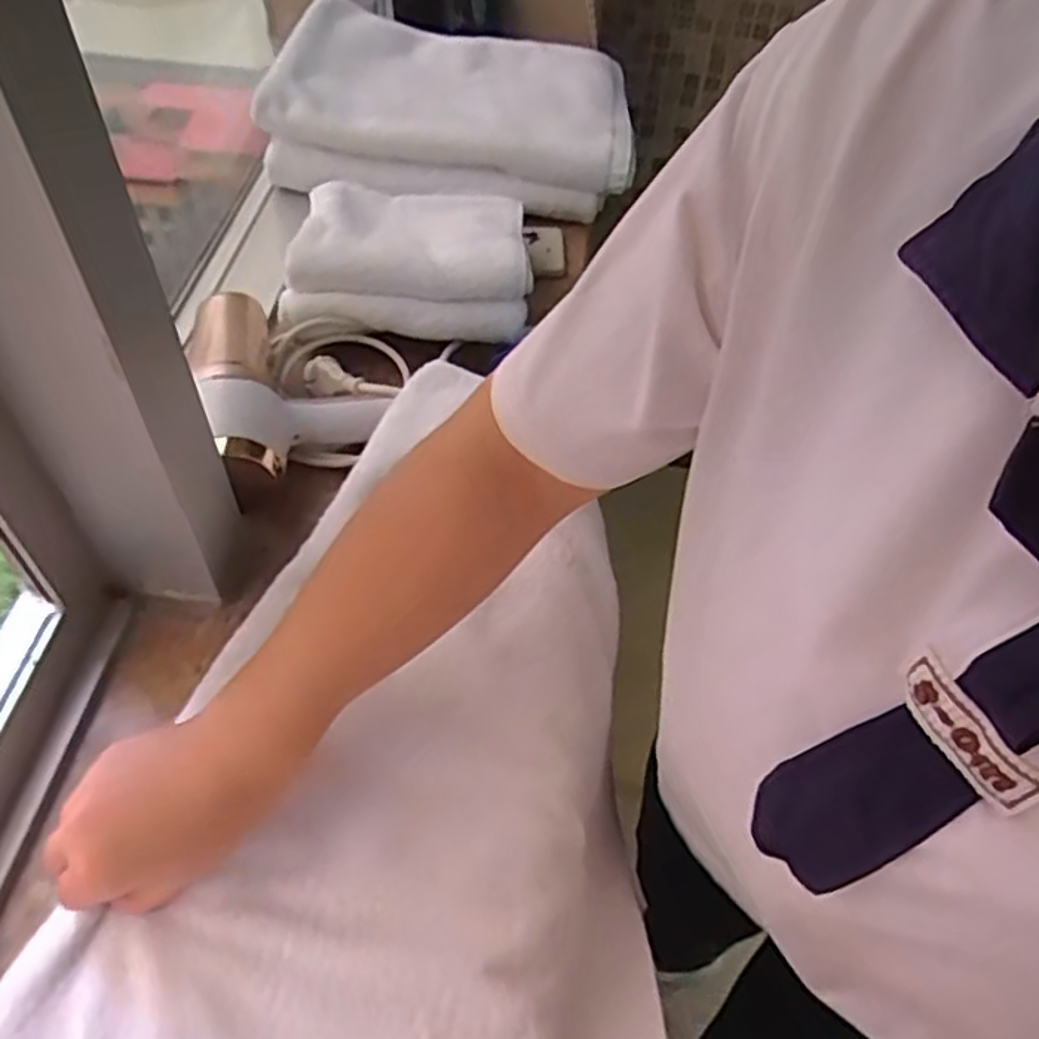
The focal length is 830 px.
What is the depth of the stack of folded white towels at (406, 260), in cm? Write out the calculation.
Edges: (285, 254), (532, 278)
Actual size ≈ 22.3 cm
Size in pixels = √((532 - 285)² + (278 - 254)²) = 248 px
Distance from the camera = focal length · actual size / size in pixels = 830 · 22.3 / 248 = 74.6 cm
